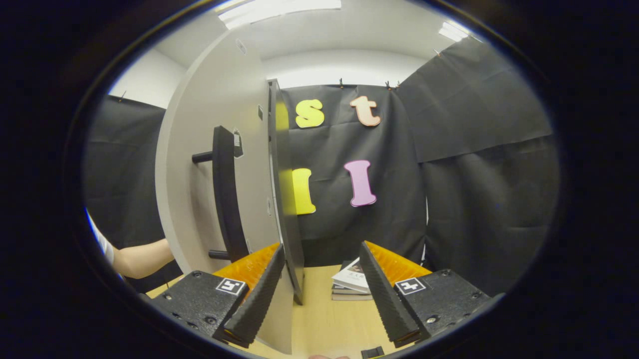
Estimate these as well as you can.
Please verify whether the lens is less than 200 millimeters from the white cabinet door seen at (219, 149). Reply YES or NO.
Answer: YES
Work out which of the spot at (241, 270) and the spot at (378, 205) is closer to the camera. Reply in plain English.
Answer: The spot at (241, 270), by the look of it.
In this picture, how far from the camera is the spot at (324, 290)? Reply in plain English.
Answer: 534 millimeters.
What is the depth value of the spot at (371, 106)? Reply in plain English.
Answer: 885 millimeters or so.
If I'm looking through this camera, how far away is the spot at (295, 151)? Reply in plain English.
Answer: That's 912 millimeters.
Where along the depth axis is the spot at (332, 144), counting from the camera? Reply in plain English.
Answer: 913 millimeters or so.
